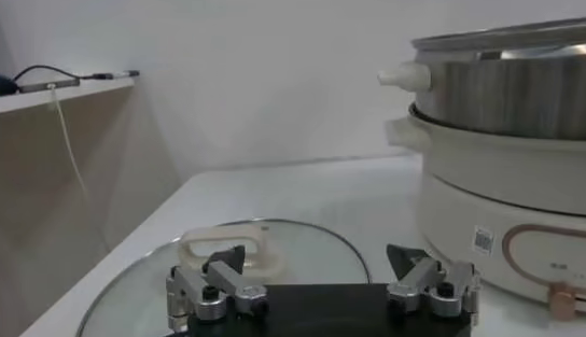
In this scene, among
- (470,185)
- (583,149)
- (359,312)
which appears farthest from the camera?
(470,185)

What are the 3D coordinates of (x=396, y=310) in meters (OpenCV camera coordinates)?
(0.045, 0.061, 0.151)

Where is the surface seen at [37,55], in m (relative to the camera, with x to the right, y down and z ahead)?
(-0.527, -0.233, 0.731)

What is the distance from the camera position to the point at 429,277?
0.171m

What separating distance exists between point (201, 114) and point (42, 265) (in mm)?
609

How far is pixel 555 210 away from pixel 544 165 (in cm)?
3.7

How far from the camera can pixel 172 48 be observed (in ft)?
2.255

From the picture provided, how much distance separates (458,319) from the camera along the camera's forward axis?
0.479ft

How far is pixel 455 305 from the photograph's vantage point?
0.148 m

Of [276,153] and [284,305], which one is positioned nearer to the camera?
[284,305]

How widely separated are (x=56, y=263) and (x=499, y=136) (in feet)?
3.358

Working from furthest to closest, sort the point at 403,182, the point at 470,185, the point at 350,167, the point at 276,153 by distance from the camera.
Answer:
the point at 276,153 > the point at 350,167 > the point at 403,182 > the point at 470,185

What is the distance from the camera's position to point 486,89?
266 millimetres

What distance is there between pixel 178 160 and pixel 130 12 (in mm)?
302

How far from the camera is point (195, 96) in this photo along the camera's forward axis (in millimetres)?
712

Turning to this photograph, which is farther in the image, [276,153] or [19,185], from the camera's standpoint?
[19,185]

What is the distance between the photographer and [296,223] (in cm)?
47.8

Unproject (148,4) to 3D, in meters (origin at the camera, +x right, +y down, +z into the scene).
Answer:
(-0.273, -0.308, 0.667)

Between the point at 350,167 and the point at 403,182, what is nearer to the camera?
the point at 403,182

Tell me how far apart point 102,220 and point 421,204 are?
0.743 metres

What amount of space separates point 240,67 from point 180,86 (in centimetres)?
13.1

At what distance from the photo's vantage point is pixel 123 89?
72.6 cm

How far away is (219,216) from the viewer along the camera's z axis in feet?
1.772
